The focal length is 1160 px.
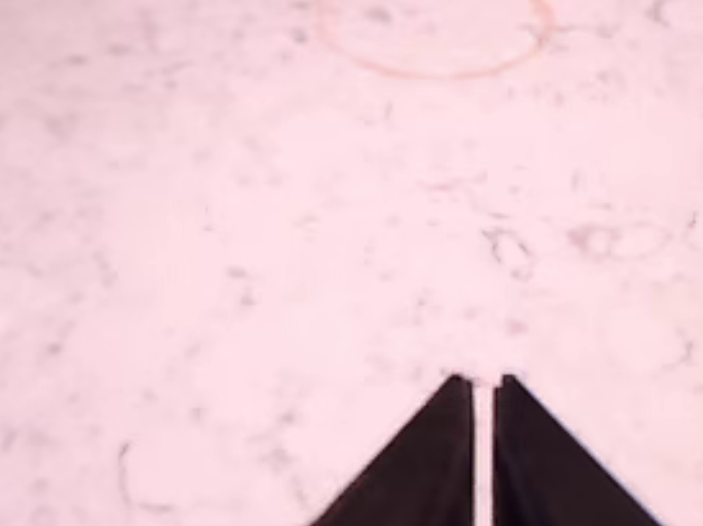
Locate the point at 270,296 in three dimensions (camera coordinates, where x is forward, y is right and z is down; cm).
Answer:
(24.8, -1.7, 0.7)

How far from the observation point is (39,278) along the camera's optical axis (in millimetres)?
252

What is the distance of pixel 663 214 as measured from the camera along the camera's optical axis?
0.268 m

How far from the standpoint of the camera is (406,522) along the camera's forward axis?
3.84 inches

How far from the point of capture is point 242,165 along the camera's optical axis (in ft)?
0.921

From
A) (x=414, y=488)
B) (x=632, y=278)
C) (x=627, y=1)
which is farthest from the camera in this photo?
(x=627, y=1)

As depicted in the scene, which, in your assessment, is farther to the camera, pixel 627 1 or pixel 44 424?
pixel 627 1

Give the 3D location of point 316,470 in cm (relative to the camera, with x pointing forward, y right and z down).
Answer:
(21.4, -0.6, 3.7)

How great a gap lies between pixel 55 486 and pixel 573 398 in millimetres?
96

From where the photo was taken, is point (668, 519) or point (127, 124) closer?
point (668, 519)

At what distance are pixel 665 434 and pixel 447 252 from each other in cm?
6.4

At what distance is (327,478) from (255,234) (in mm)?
68

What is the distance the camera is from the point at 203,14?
334mm

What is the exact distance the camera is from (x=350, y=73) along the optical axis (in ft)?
1.024

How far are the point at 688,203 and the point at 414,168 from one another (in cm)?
6.6

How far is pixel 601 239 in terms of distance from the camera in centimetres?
26.1

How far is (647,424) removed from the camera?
0.222 meters

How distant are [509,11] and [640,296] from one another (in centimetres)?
12.3

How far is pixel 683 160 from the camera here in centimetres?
28.3

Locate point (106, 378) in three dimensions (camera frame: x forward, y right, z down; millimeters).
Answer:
(231, -46, 22)

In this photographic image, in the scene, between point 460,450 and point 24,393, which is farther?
point 24,393

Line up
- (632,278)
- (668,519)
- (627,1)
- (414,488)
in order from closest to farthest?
(414,488) < (668,519) < (632,278) < (627,1)

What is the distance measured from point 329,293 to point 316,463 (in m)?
0.044
